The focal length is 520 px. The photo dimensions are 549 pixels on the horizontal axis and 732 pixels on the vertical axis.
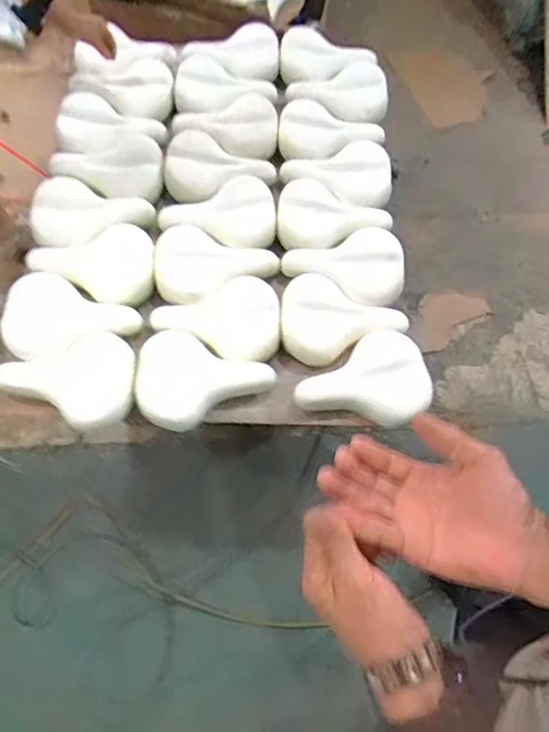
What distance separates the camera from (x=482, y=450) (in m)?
0.399

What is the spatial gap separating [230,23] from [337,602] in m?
1.870

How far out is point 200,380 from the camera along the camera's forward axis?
102.0 centimetres

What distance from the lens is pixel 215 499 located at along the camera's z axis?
144.0 centimetres

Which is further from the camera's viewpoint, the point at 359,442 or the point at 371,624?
the point at 359,442

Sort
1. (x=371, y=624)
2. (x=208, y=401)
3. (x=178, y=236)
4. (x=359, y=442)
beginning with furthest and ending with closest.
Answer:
(x=178, y=236)
(x=208, y=401)
(x=359, y=442)
(x=371, y=624)

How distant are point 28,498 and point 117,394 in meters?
0.649

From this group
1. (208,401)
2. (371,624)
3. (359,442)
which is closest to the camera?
(371,624)

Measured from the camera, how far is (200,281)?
1123mm

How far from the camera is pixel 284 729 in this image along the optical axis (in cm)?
118.4

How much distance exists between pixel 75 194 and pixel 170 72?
1.600 feet

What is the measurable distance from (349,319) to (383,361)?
0.127 m

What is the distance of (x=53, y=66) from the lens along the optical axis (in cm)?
237.0

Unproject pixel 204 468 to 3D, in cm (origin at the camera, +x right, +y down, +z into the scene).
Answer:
(-19.6, 28.8, 147.8)

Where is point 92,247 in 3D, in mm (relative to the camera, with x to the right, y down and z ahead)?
(-383, -248, 1103)

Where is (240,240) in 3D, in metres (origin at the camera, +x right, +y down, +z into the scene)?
(-0.075, -0.278, 1.165)

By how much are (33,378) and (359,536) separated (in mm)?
791

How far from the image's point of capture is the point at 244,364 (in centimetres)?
104.5

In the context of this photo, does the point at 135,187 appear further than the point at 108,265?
Yes

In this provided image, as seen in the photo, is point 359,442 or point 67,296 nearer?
point 359,442

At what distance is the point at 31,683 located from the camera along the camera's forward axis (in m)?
1.156

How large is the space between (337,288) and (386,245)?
0.186m

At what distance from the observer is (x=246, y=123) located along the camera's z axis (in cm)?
133.0
